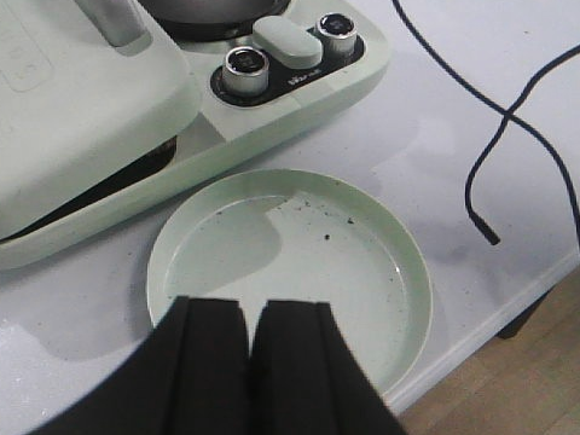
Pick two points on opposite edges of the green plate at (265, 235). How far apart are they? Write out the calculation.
Physical size ≈ 18.3 cm
Opposite edges: (165, 225), (430, 307)
Size in pixels = √((430 − 165)² + (307 − 225)²) = 277 px
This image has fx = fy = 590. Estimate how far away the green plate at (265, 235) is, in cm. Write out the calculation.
Distance = focal length × physical size ÷ size in pixels = 590 × 18.3 ÷ 277 = 39.0 cm
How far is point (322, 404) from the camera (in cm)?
8.2
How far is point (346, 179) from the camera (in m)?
0.463
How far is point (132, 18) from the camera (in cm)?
34.5
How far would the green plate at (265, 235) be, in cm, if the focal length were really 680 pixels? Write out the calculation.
Distance = focal length × physical size ÷ size in pixels = 680 × 18.3 ÷ 277 = 44.9 cm
